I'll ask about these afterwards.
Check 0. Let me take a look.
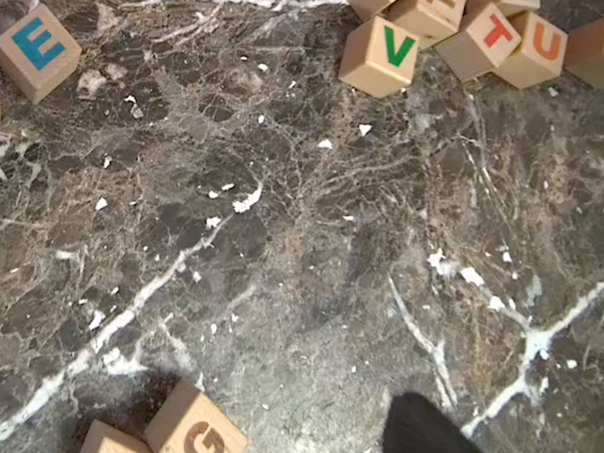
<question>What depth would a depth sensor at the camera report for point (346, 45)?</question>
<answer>Approximately 13.1 inches</answer>
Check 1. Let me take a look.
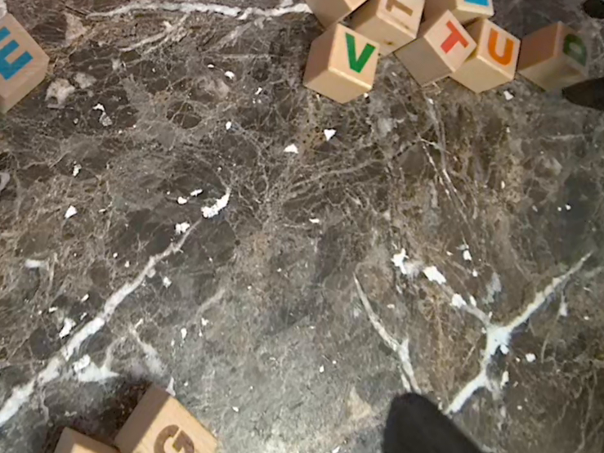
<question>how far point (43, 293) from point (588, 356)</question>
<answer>Approximately 13.5 inches</answer>
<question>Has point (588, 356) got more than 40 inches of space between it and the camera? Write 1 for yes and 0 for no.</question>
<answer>0</answer>
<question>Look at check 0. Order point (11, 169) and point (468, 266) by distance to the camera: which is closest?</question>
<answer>Point (11, 169)</answer>
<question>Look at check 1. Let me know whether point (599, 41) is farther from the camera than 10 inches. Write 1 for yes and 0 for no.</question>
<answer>1</answer>
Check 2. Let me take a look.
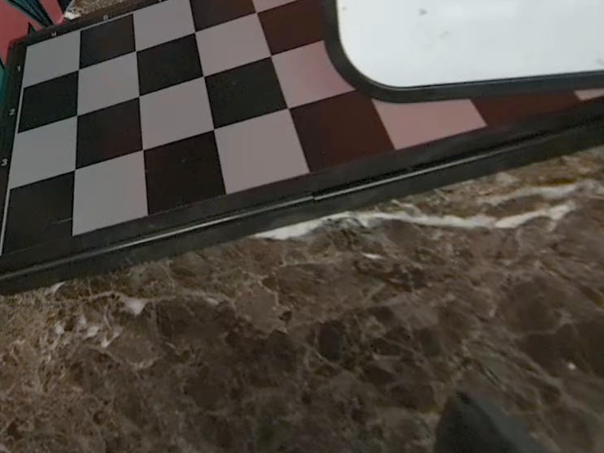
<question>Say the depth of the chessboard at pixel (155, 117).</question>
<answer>Approximately 9.2 inches</answer>
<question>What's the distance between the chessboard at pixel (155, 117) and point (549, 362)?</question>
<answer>Approximately 6.3 inches</answer>
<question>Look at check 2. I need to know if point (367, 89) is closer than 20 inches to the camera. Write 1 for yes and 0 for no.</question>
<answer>1</answer>
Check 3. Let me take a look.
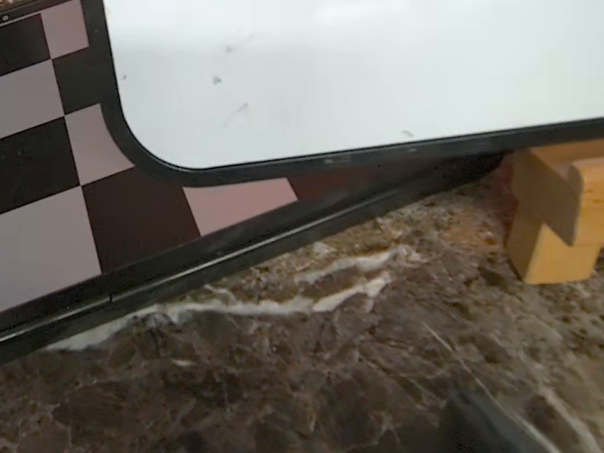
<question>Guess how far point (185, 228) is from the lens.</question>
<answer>Approximately 6.6 inches</answer>
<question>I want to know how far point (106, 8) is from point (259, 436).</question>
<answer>Approximately 4.7 inches</answer>
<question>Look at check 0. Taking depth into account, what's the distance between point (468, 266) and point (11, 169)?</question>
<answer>Approximately 10.4 inches</answer>
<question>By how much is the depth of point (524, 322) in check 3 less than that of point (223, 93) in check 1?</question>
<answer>4.6 inches</answer>
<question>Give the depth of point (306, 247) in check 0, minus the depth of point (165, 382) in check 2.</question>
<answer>4.2 inches</answer>
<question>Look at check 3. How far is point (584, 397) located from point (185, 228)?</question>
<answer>Approximately 4.6 inches</answer>
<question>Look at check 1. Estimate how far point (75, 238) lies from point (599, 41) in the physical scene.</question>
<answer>Approximately 16.8 inches</answer>
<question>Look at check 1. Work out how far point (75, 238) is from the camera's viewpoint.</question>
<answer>Approximately 10.3 inches</answer>
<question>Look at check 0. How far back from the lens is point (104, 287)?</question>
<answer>Approximately 10.3 inches</answer>
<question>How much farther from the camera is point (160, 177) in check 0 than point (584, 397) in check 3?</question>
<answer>3.7 inches</answer>
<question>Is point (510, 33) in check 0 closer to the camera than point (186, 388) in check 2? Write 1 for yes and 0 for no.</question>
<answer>0</answer>
